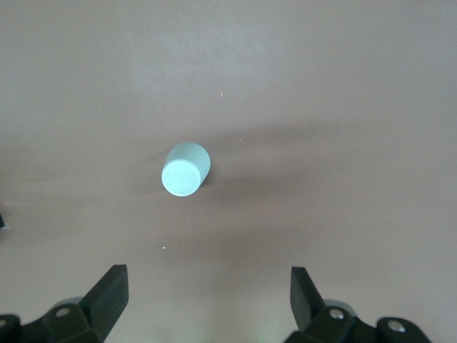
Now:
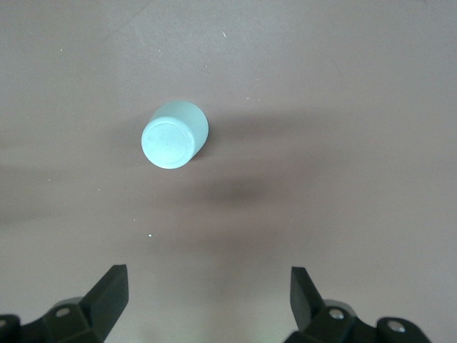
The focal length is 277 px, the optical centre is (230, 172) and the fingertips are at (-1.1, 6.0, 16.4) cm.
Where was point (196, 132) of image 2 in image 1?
[201, 168]
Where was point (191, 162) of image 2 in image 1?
[199, 189]
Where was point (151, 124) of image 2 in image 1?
[168, 164]
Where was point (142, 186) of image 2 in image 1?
[159, 208]
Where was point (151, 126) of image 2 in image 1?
[168, 166]
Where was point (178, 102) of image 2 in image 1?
[187, 144]
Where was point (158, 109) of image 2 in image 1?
[172, 149]
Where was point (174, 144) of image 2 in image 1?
[186, 178]
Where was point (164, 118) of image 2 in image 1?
[178, 160]
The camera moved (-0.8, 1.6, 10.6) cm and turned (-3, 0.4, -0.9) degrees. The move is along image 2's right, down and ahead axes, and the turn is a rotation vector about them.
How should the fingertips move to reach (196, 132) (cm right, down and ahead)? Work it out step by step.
Match in image 1: (201, 168)
Lens distortion: small
Without the rotation = (201, 168) rotated by (3, -0.4, 0.9) degrees = (199, 153)
Parallax in y = 153 - 132 = 21 px
Pixels from centre = 153 - 172 = -19 px
Depth = (focal length * move down - pixels from centre * move ahead) / parallax = (277 * 1.6 - (-19) * 10.6) / 21 = (443.2 - (-201.4)) / 21 = 644.6 / 21 = 30.7 cm
Right of the camera = (x - centre x) * depth / focal length = (196 - 230) * 30.7 / 277 = -3.8 cm
Down from the camera = (y - centre y) * depth / focal length = (132 - 172) * 30.7 / 277 = -4.4 cm
Offset = (right, down, depth) - fingertips = (-3.8, -4.4, 30.7) - (-1.1, 6.0, 16.4) = (-2.7, -10.4, 14.3) cm
If I closed now, would that point be between the fingertips? no
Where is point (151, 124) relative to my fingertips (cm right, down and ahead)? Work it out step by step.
Match in image 1: (168, 164)
Lens distortion: small
Without the rotation = (168, 164) rotated by (3, -0.4, 0.9) degrees = (166, 148)
Parallax in y = 148 - 124 = 24 px
Pixels from centre = 148 - 172 = -24 px
Depth = (focal length * move down - pixels from centre * move ahead) / parallax = (277 * 1.6 - (-24) * 10.6) / 24 = (443.2 - (-254.4)) / 24 = 697.6 / 24 = 29.1 cm
Right of the camera = (x - centre x) * depth / focal length = (151 - 230) * 29.1 / 277 = -8.3 cm
Down from the camera = (y - centre y) * depth / focal length = (124 - 172) * 29.1 / 277 = -5.0 cm
Offset = (right, down, depth) - fingertips = (-8.3, -5.0, 29.1) - (-1.1, 6.0, 16.4) = (-7.2, -11.0, 12.7) cm
If I closed now, would that point be between the fingertips? no
